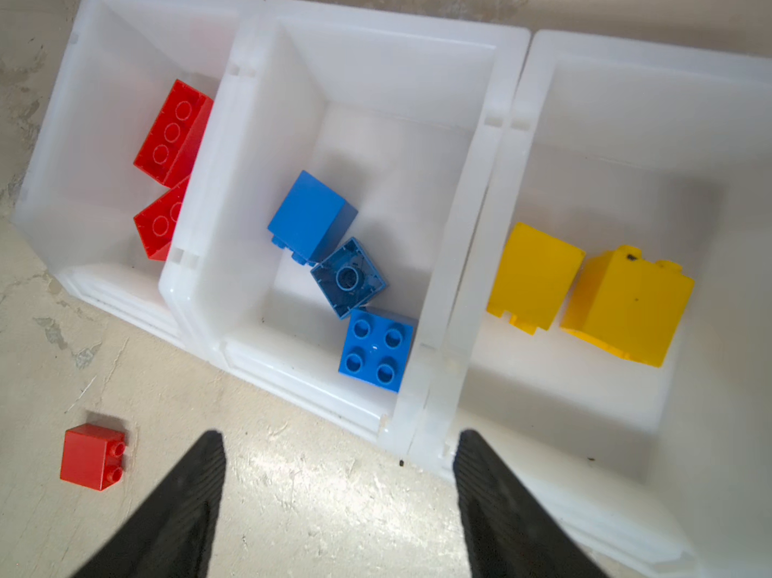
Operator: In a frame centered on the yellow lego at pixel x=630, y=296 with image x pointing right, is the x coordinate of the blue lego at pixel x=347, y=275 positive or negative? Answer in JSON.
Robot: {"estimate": "negative"}
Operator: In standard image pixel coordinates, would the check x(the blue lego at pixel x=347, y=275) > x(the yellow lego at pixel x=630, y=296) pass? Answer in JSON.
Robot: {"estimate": "no"}
